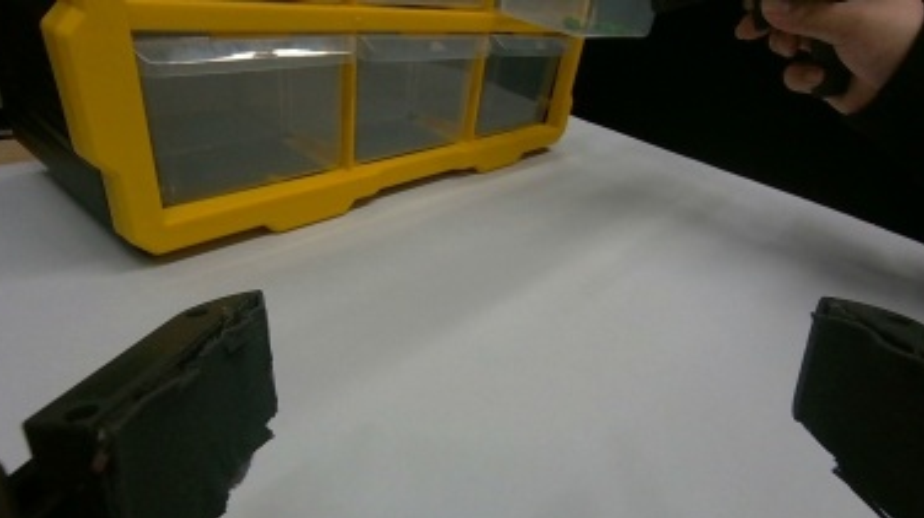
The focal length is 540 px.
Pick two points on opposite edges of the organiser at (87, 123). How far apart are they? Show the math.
Real span ≈ 40.7 cm
Edges: (15, 127), (563, 127)
Span in pixels = 563 - 15 = 548 px
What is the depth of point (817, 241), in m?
0.446
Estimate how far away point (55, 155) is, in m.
0.274
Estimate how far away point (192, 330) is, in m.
0.079
